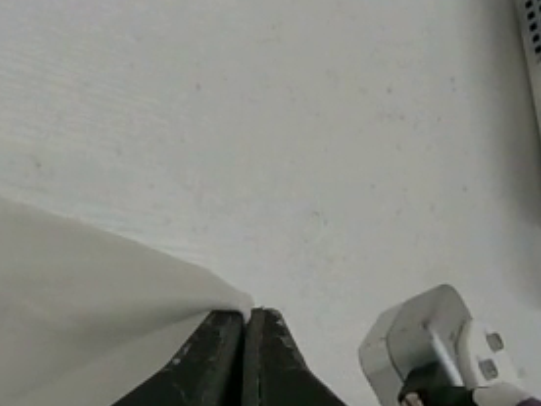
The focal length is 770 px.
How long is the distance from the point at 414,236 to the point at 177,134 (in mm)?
188

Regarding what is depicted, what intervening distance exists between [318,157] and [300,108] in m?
0.032

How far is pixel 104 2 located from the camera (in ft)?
1.322

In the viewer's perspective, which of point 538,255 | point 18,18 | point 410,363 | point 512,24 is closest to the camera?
point 410,363

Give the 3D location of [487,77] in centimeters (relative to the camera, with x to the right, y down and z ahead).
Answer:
(17.3, -10.0, 61.6)

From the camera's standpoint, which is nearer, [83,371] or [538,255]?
[83,371]

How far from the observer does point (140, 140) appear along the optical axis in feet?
1.295

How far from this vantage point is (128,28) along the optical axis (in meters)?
0.408

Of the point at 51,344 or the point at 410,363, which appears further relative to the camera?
the point at 51,344

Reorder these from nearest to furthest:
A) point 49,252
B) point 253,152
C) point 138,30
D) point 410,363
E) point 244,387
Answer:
point 244,387, point 410,363, point 49,252, point 138,30, point 253,152

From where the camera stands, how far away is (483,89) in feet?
2.001

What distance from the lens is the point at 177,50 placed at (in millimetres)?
425

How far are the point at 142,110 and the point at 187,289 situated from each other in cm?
9.6

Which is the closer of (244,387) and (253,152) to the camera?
(244,387)

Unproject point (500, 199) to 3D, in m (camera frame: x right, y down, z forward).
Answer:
(0.176, -0.003, 0.587)

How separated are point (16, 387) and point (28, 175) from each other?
0.096 metres

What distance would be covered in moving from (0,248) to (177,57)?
0.494 ft

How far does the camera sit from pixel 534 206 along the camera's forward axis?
2.017ft

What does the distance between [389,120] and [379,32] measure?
0.066 m

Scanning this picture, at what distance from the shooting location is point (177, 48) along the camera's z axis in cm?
42.5

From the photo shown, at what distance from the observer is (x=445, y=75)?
58.1cm

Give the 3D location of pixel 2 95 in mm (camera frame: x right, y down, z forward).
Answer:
(-123, -49, 354)

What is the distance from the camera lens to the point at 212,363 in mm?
107
